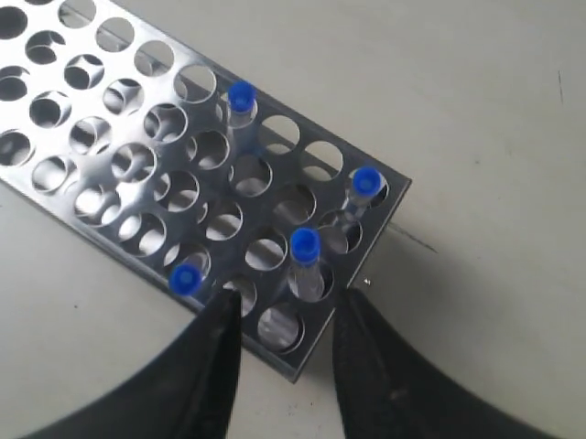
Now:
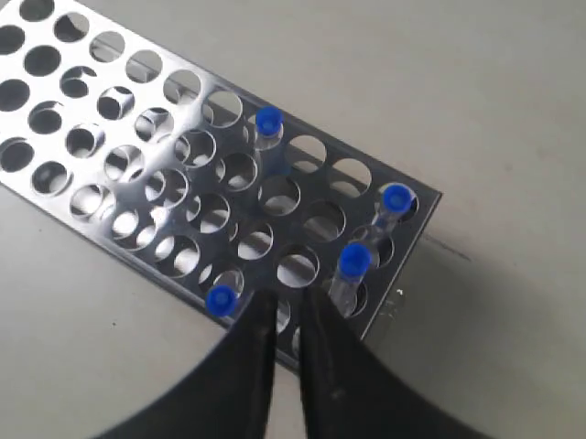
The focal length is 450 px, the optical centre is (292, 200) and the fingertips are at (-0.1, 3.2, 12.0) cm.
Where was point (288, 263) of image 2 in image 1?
[257, 247]
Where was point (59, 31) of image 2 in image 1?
out of view
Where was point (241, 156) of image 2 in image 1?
[213, 136]
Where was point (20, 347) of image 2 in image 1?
out of view
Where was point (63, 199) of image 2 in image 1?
[25, 171]
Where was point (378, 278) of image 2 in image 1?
[345, 265]
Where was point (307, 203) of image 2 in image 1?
[278, 185]
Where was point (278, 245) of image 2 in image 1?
[248, 227]
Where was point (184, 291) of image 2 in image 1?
[148, 270]
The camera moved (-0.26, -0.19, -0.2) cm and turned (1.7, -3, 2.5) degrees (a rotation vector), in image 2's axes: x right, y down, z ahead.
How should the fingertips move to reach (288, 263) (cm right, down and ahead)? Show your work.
Match in image 1: (257, 247)
Lens distortion: small
Corrected for the turn = (257, 247) rotated by (-1.7, 3, -2.5) degrees = (283, 261)
Disparity in x = 283 - 288 = -5 px, too small to triangulate
Depth by eye: about 21.7 cm
Right of the camera = (x - centre x) * depth / focal length = (288 - 292) * 21.7 / 450 = -0.2 cm
Down from the camera = (y - centre y) * depth / focal length = (263 - 200) * 21.7 / 450 = 3.0 cm
From the fingertips = (right, down, depth) - fingertips = (-0.2, 3.0, 21.7) - (-0.1, 3.2, 12.0) = (-0.1, -0.2, 9.7) cm
If I closed now, would that point be between the fingertips? no
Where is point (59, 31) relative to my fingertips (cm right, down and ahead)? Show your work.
Match in image 1: out of view, so can't triangulate
Depth by eye: about 26.5 cm
Right of the camera: about -13.6 cm
Down from the camera: about -9.8 cm
From the fingertips = (right, down, depth) - fingertips = (-13.6, -9.8, 26.5) - (-0.1, 3.2, 12.0) = (-13.5, -13.0, 14.5) cm
If I closed now, would that point be between the fingertips? no
